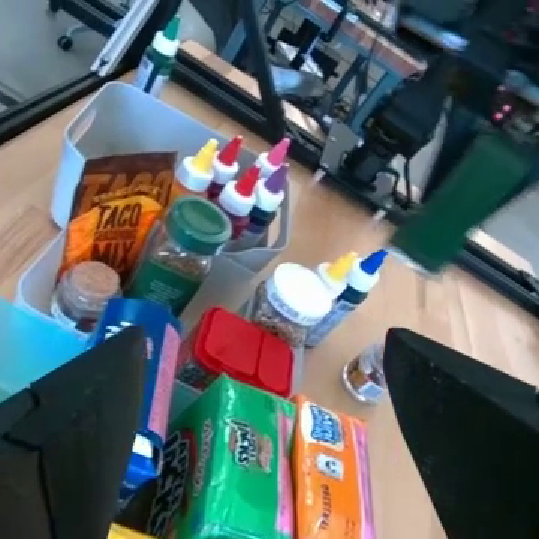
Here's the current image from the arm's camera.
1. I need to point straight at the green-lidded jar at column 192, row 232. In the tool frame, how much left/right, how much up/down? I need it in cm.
The alignment correction needed for the green-lidded jar at column 192, row 232 in the gripper's own frame is 3.2 centimeters to the left and 3.3 centimeters down.
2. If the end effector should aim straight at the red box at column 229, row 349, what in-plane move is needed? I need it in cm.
Just 0.8 centimeters to the left and 9.3 centimeters down.
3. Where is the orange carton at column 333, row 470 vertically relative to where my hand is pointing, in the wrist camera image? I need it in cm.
I'd say 10.1 centimeters down.
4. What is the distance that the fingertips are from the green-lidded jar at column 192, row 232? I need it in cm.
It's 20.4 centimeters.
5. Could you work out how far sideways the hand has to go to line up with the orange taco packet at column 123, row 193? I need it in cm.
Best guess: 7.7 centimeters to the left.
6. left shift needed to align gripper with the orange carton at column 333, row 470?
No.
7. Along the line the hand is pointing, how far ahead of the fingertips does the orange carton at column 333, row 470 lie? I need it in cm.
Something like 7.0 centimeters.
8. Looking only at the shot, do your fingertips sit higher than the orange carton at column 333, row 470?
Yes.
